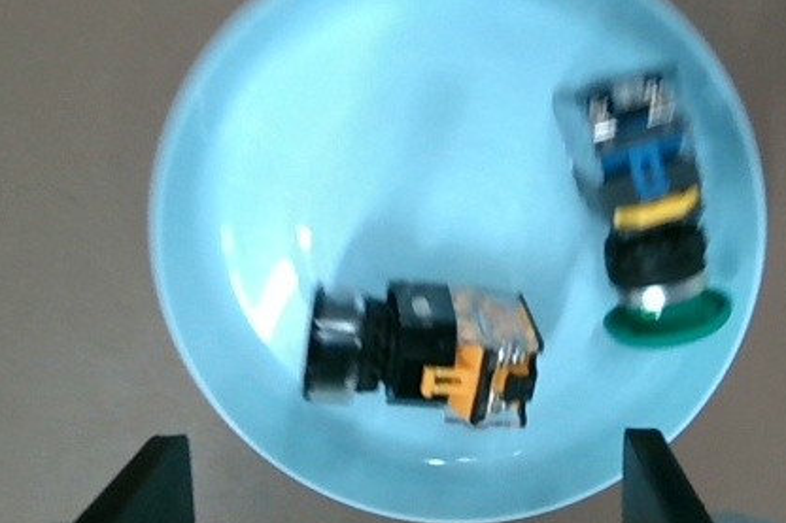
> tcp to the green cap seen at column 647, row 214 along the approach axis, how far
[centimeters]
4.1
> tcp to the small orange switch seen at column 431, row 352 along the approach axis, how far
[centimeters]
4.4
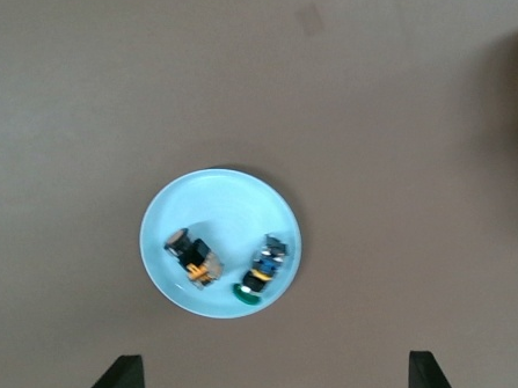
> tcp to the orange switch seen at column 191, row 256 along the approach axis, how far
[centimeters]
34.3
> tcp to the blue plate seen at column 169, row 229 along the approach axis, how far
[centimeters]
37.0
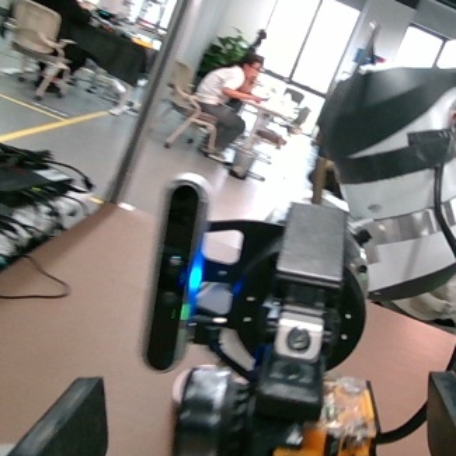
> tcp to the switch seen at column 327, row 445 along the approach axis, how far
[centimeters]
5.2
